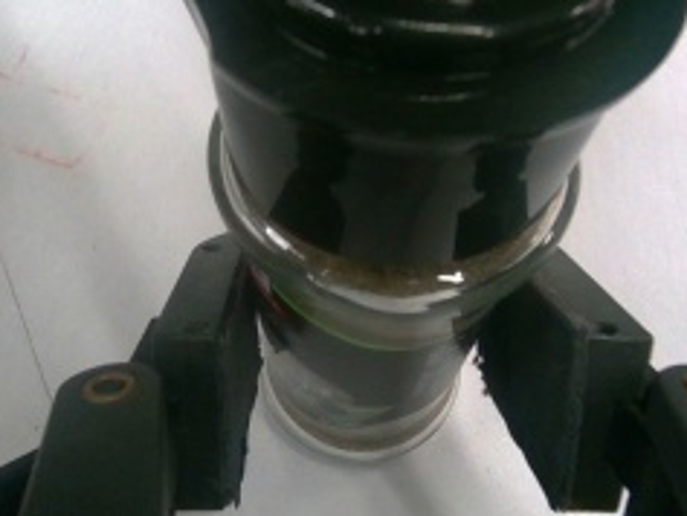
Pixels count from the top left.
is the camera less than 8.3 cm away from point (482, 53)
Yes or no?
yes
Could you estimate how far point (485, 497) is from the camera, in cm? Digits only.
12.7
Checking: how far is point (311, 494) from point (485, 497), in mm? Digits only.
35
